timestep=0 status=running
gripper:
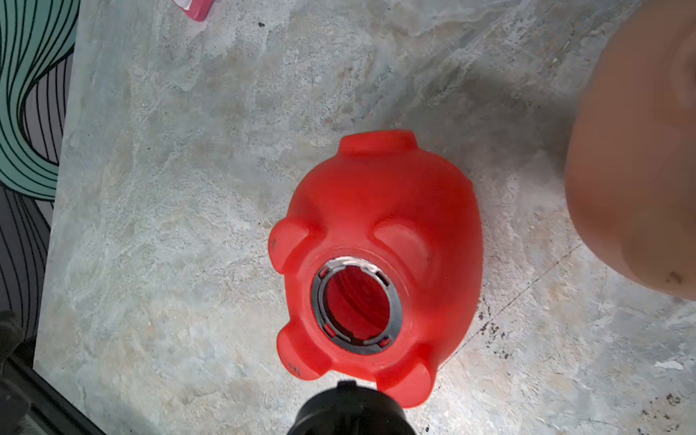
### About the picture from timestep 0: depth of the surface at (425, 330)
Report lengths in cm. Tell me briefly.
Estimated at 14.1 centimeters.

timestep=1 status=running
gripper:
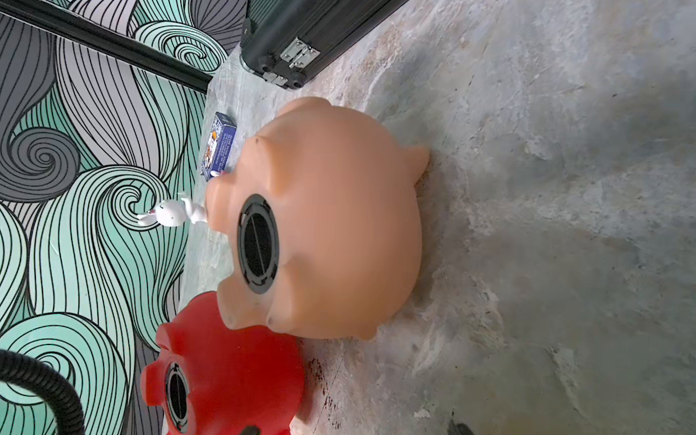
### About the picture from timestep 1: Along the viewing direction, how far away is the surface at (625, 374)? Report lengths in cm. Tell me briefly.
I'd estimate 12.0 centimeters.

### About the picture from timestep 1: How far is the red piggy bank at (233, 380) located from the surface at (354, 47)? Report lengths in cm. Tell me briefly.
The distance is about 25.7 centimeters.

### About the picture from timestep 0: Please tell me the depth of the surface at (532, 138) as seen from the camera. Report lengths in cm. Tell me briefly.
Its depth is about 21.1 centimeters.

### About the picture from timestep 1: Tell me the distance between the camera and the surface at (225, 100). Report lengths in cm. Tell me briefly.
Close to 59.8 centimeters.

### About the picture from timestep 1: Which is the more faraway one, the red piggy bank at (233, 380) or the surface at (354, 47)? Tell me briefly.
I'd go with the surface at (354, 47).

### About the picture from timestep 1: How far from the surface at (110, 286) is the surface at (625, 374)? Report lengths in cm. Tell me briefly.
I get 75.8 centimeters.

